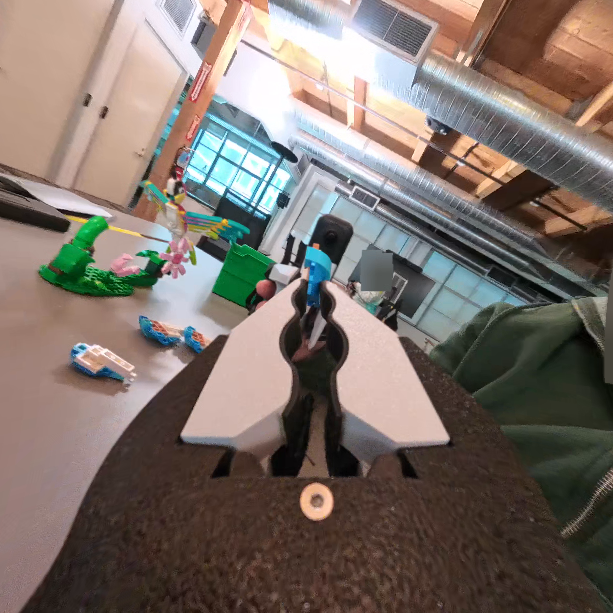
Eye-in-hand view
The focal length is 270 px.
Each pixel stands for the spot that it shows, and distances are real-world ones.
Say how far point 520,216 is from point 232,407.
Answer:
approximately 595.4 centimeters
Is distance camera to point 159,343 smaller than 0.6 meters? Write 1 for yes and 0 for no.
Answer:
1
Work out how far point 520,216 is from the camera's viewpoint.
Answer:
approximately 454.2 centimeters
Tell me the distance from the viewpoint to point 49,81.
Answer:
approximately 315.1 centimeters
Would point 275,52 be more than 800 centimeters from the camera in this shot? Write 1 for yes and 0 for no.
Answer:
0
